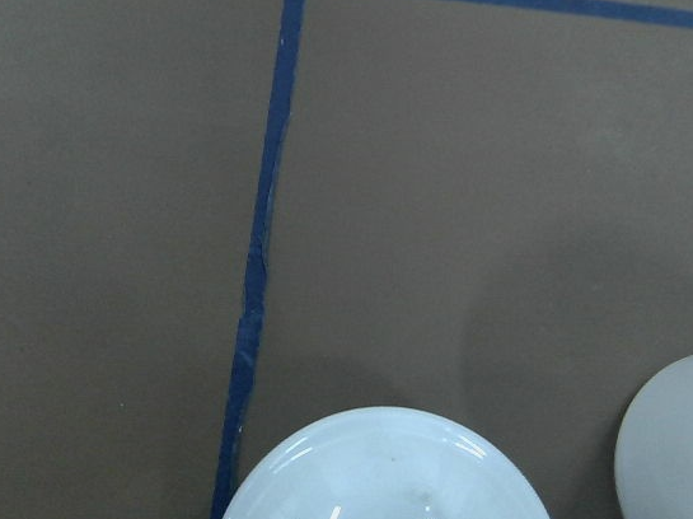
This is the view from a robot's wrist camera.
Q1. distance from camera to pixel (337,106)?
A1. About 26.6 centimeters.

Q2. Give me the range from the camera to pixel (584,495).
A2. About 23.0 centimeters.

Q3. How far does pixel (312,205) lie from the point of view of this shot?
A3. About 25.4 centimeters.

